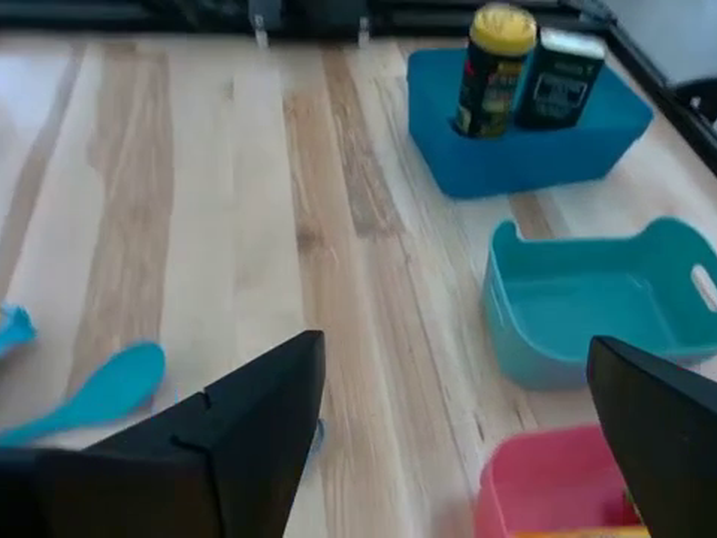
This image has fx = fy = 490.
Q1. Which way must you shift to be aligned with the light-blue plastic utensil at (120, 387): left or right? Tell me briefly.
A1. From what I can see, left.

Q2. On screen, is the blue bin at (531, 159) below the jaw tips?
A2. No.

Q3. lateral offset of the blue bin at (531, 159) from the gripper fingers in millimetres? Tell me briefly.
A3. Estimate: 81 millimeters right.

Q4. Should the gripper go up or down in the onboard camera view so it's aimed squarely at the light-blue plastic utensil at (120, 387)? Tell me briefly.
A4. Down, in its own frame.

